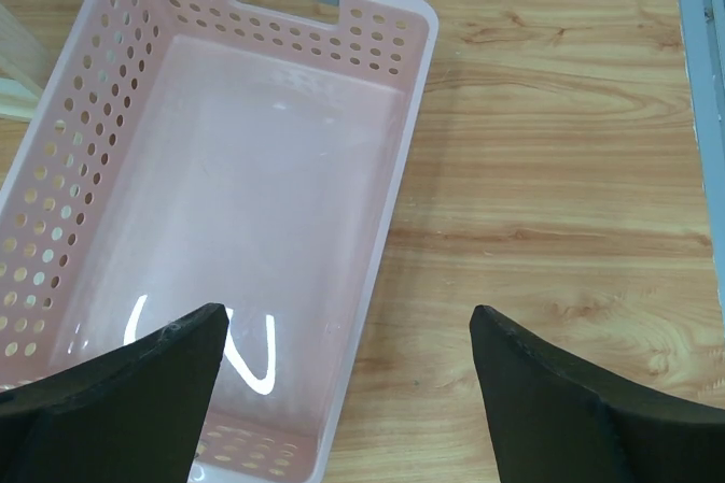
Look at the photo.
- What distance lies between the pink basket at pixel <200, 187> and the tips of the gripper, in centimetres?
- 23.2 cm
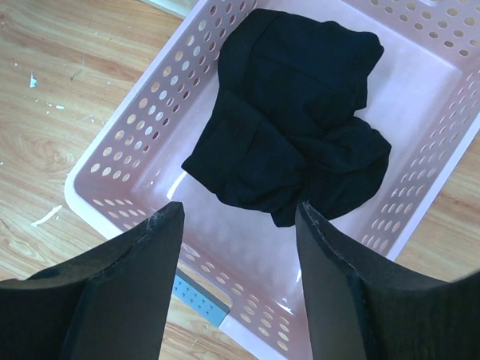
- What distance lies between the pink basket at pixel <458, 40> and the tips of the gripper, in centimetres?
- 25.2 cm
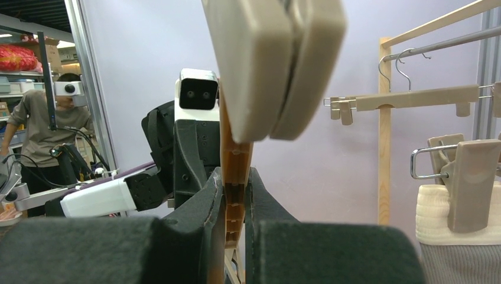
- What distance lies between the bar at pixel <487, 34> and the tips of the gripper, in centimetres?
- 32.7 cm
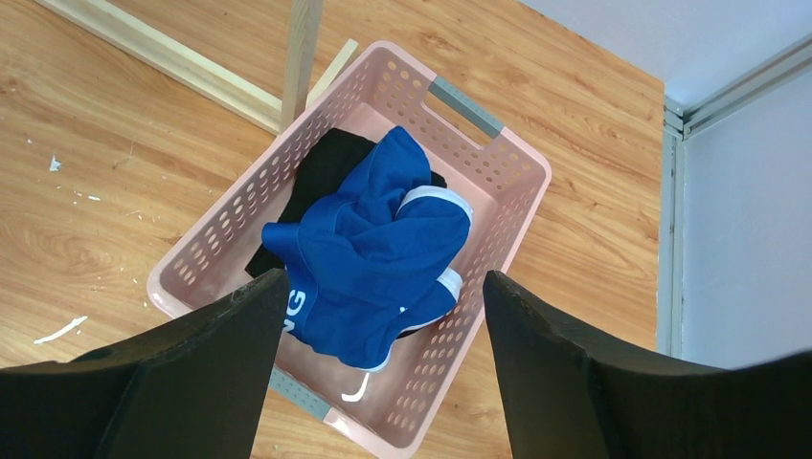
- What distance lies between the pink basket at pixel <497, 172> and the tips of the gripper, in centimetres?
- 30.9 cm
